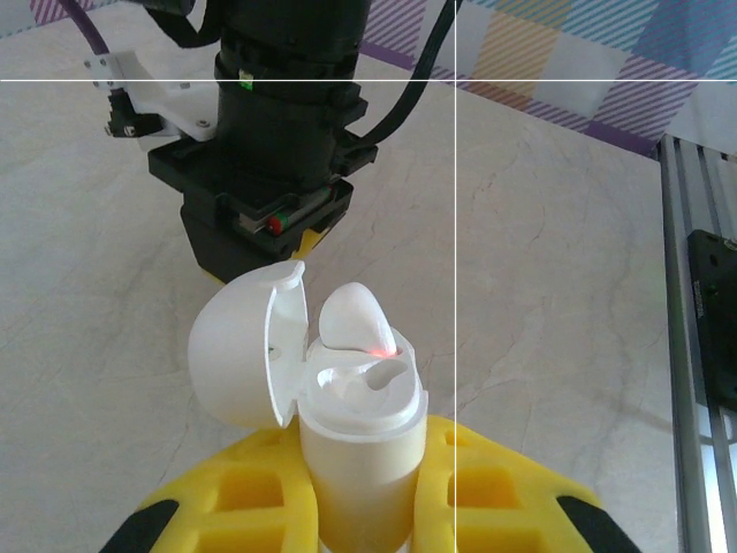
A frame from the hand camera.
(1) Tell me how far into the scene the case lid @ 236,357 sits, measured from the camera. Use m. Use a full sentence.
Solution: The distance from the camera to the case lid @ 236,357 comes out to 0.062 m.
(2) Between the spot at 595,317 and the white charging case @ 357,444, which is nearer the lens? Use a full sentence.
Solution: Between the spot at 595,317 and the white charging case @ 357,444, the nearer to the camera turns out to be the white charging case @ 357,444.
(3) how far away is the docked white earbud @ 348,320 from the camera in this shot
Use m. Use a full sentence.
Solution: The distance between the lens and the docked white earbud @ 348,320 is 0.084 m.
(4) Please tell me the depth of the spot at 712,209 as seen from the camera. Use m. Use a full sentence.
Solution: Judging by eye, the spot at 712,209 is 0.479 m from the camera.
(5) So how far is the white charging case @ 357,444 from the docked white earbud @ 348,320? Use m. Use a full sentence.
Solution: The docked white earbud @ 348,320 lies at a distance from the white charging case @ 357,444 of about 0.026 m.
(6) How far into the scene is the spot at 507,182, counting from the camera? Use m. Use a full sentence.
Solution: The image puts the spot at 507,182 at a depth of 0.450 m.
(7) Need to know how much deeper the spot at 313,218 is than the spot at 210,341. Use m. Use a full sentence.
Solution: Relative to the spot at 210,341, the spot at 313,218 is further back by 0.153 m.
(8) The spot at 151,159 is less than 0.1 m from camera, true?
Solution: no
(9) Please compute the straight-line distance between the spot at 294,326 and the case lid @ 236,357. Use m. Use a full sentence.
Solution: Going straight from the spot at 294,326 to the case lid @ 236,357 covers 0.033 m.
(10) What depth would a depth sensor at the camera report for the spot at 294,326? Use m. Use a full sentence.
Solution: The range from the camera to the spot at 294,326 is 0.094 m.
